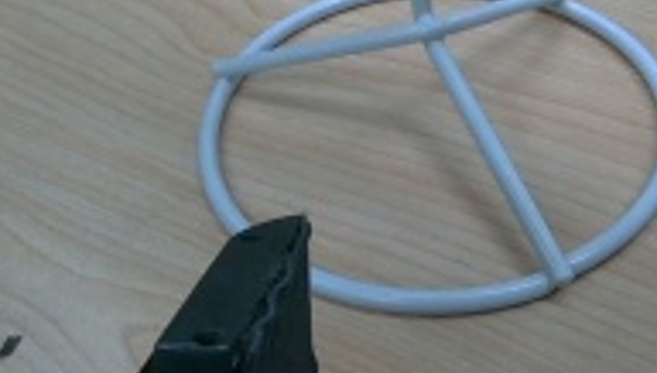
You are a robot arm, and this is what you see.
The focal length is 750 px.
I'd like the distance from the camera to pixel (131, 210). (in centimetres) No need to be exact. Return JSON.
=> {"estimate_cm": 20}
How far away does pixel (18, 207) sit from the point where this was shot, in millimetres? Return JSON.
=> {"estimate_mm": 210}
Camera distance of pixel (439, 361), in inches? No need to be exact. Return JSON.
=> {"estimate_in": 6}
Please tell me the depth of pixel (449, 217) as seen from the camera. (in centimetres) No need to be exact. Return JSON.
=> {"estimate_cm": 19}
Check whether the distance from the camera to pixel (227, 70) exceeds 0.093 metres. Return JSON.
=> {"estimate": true}
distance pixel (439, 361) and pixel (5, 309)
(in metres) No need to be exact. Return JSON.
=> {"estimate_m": 0.10}
